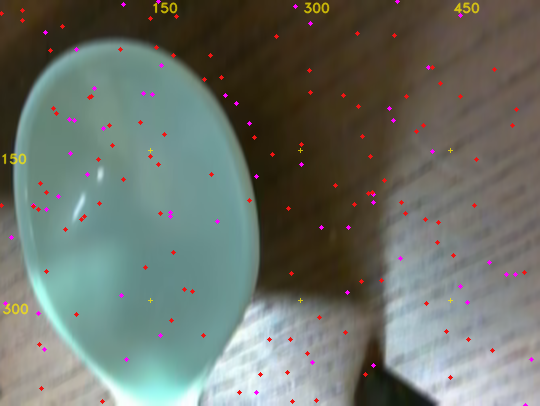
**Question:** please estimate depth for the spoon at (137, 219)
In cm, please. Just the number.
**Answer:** 6.9

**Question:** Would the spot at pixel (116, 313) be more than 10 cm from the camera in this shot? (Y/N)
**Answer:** N.

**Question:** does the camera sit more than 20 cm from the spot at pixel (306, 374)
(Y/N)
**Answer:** N.

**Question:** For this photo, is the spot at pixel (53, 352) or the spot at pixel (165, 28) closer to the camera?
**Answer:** spot at pixel (165, 28)

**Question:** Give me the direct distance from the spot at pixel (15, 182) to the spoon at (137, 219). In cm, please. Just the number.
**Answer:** 1.8

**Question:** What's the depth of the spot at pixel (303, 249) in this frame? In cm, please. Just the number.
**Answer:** 8.4

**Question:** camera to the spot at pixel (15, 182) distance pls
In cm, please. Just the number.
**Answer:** 6.7

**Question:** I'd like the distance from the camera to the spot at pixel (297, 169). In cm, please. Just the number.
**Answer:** 7.7

